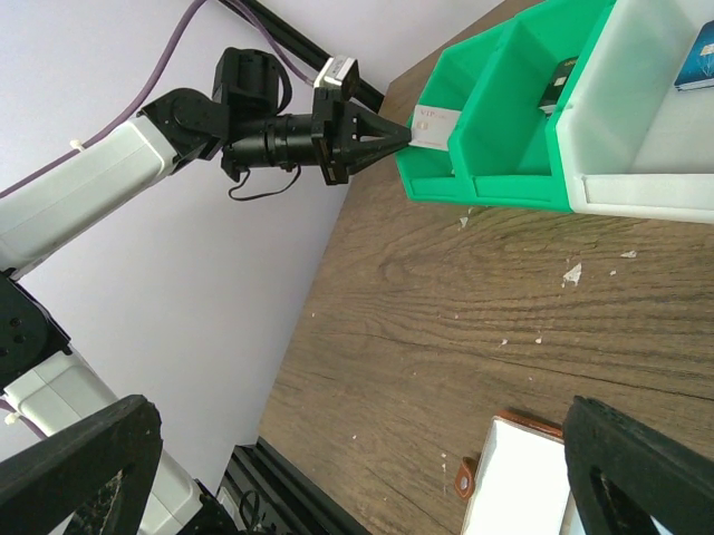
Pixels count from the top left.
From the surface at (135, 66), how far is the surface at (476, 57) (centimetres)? Roughly 55.0 centimetres
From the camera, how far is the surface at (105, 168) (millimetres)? Roughly 390 millimetres
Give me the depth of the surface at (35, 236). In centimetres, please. Roughly 36.3 centimetres
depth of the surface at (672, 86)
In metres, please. Roughly 0.330 metres
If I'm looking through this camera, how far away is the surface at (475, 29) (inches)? Roughly 26.3 inches
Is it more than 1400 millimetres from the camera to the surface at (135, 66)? No
